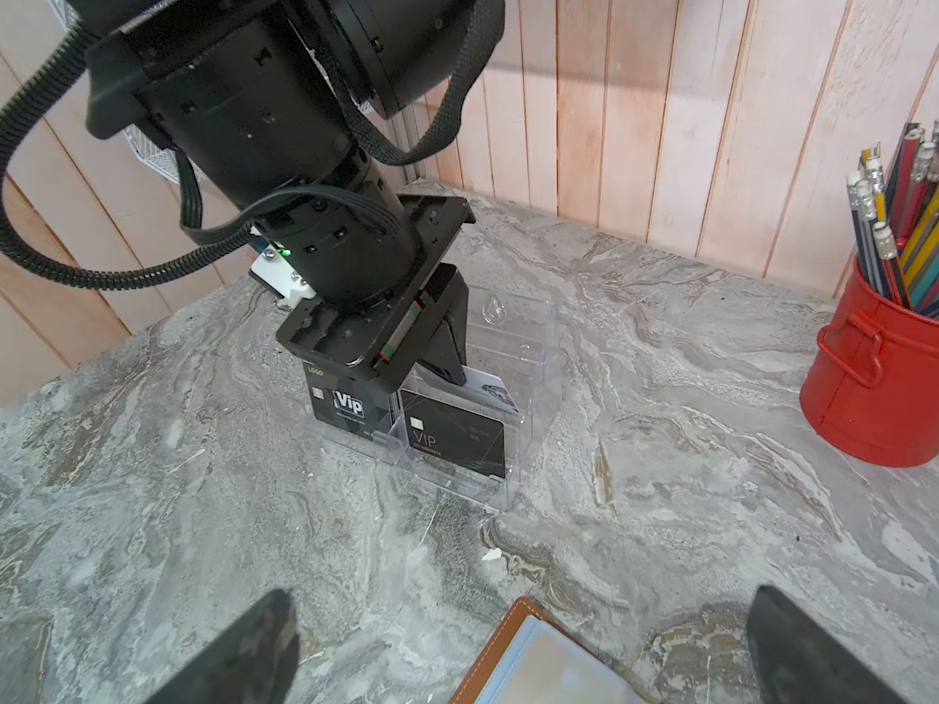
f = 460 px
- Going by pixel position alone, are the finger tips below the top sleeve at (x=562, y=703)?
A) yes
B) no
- B
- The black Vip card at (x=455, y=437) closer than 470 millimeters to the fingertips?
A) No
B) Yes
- B
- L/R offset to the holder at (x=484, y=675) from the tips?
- 16 millimeters left.
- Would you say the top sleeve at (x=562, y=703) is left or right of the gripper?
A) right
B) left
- A
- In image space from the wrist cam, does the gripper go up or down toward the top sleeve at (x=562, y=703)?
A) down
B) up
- A
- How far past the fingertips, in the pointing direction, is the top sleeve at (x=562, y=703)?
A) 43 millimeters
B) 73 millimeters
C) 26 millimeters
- B
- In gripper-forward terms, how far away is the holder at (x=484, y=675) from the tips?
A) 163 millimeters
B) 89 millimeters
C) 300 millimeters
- B
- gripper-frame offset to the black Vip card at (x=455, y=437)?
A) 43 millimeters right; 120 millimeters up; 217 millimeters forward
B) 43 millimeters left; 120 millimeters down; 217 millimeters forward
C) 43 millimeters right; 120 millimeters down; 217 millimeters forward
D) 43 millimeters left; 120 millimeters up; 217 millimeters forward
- B
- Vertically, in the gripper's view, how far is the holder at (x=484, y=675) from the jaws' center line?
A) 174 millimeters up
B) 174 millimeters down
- B
